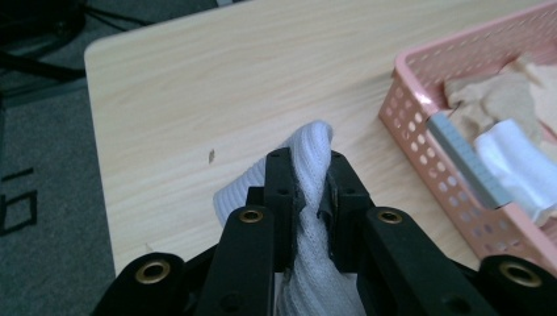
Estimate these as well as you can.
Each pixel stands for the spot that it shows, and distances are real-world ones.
Operator: I'd like to know the distance between point <214, 41> and point <271, 134>.
Robot: roughly 161 millimetres
Operator: Estimate how far from the lens point <214, 41> is.
Robot: roughly 373 millimetres
Operator: How far is point <166, 181> to point <280, 90>?
Robot: roughly 163 millimetres
Operator: i need the depth for point <280, 90>
Robot: roughly 337 millimetres
Operator: What is the true 3D distance from point <216, 105> to point <38, 129>?
Robot: roughly 1115 millimetres
Operator: i need the depth for point <166, 181>
Robot: roughly 287 millimetres
Operator: Ranking point <38, 129> and point <216, 105> by distance from the camera, which comes out farther?
Robot: point <38, 129>
